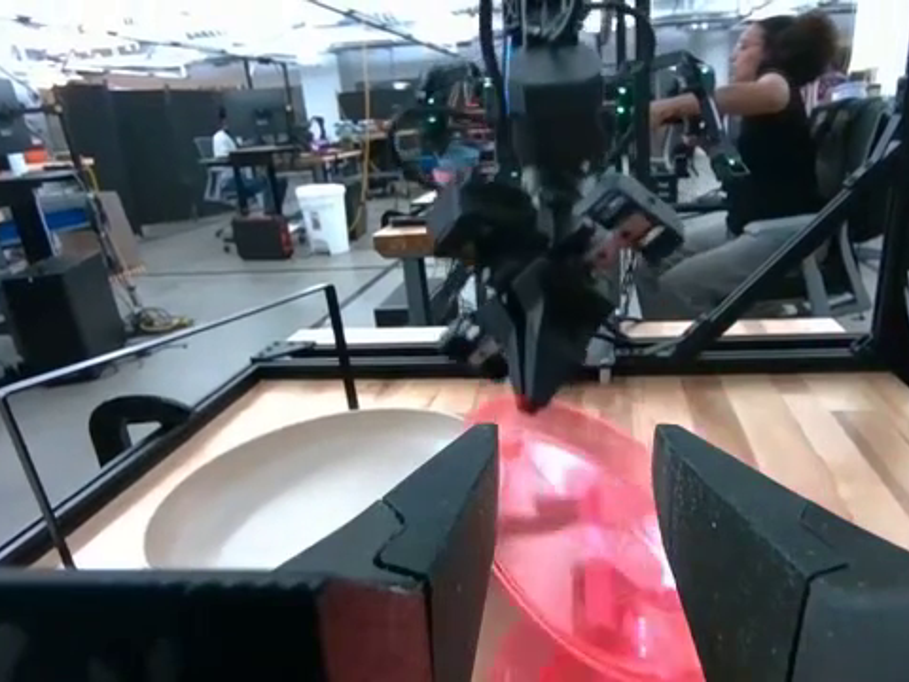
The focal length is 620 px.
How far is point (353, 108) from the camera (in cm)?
471.7
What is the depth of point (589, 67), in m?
0.362
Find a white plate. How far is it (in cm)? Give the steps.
Position in the image: (273, 495)
Opposite edges: (147, 561), (444, 413)
Span in pixels = √((444 − 147)² + (561 − 413)²) = 332 px
Real span ≈ 19.7 cm
Depth = focal length × real span / span in pixels = 620 × 19.7 / 332 = 36.8 cm
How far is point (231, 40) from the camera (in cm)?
445.1
